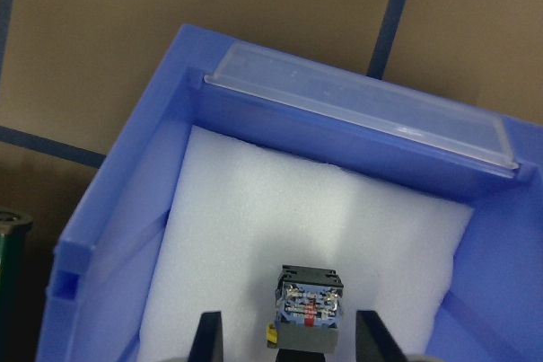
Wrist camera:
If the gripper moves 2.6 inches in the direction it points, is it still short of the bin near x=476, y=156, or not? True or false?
false

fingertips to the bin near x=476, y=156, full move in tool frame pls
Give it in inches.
In gripper coordinates, the offset from the fingertips to the bin near x=476, y=156 is 3.7 inches right, 2.6 inches up and 2.0 inches forward.

